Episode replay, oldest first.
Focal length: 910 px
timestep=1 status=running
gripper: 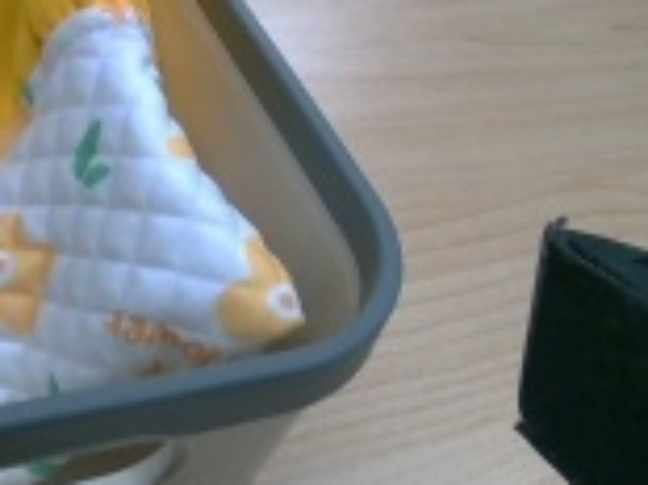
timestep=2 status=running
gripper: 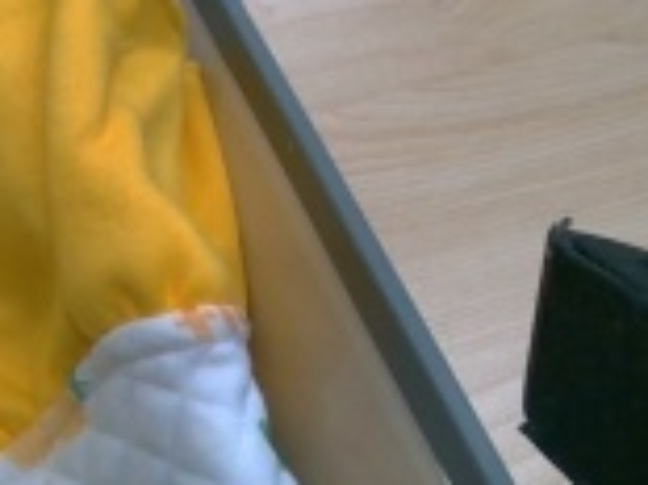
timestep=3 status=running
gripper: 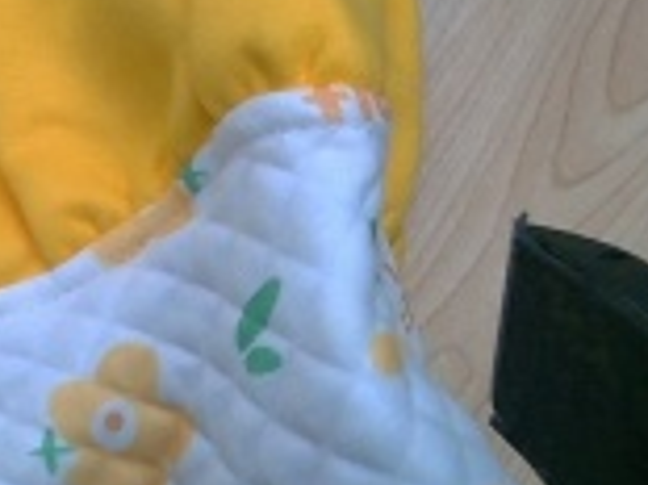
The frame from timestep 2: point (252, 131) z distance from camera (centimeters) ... 19.7
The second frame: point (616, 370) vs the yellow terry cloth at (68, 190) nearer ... point (616, 370)
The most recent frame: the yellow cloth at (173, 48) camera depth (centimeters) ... 15.9
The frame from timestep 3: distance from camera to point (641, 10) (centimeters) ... 27.3
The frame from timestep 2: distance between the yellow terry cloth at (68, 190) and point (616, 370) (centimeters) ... 9.0
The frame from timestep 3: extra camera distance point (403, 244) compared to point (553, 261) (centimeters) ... 13.1
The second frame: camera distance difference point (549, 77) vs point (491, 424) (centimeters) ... 8.0
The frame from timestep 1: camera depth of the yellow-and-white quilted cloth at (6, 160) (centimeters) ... 22.2
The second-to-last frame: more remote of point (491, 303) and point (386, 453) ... point (491, 303)
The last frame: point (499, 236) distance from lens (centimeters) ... 23.7
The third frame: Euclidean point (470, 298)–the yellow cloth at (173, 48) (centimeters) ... 10.3
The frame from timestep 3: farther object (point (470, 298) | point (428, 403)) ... point (470, 298)
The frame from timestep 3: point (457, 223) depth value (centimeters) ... 23.6
